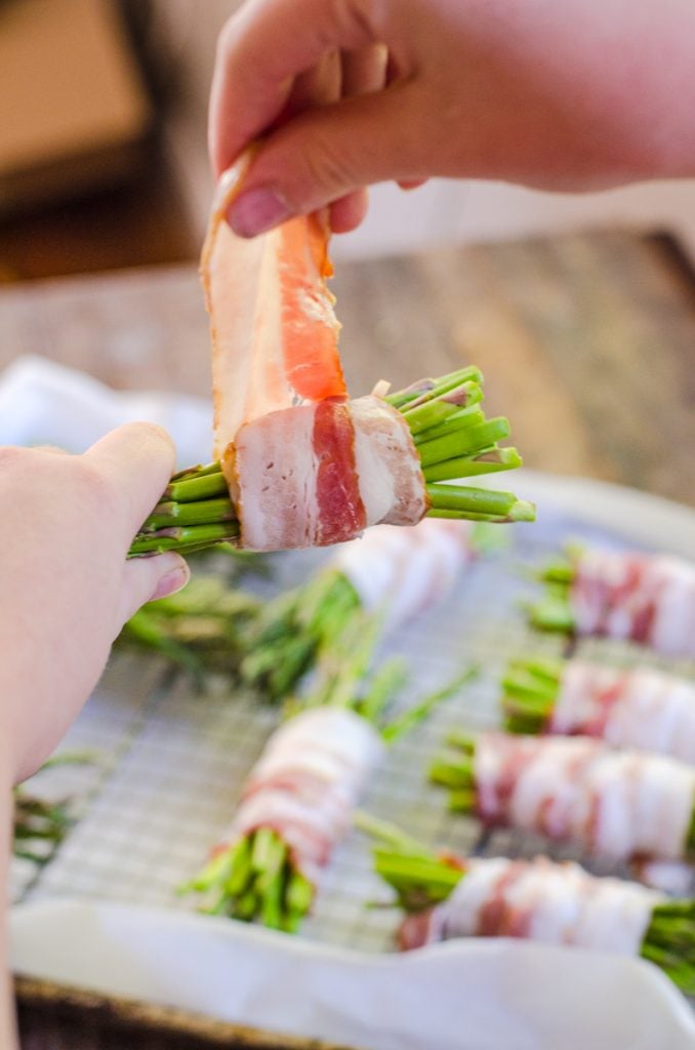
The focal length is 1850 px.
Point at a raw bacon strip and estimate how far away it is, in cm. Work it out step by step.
Pixel: (268, 316)
Edge pixels: (247, 159), (272, 410)
Apparent span = sqrt((272 - 247)^2 + (410 - 159)^2) = 252 px
Physical span: about 7.8 cm
Depth = focal length * physical span / apparent span = 1850 * 7.8 / 252 = 57.3 cm
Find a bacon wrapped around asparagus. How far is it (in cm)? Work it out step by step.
Pixel: (313, 414)
Edge pixels: (203, 251), (414, 522)
Apparent span = sqrt((414 - 203)^2 + (522 - 251)^2) = 343 px
Physical span: about 9.7 cm
Depth = focal length * physical span / apparent span = 1850 * 9.7 / 343 = 52.3 cm
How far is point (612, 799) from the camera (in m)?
0.756
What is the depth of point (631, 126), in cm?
63.4
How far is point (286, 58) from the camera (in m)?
0.609
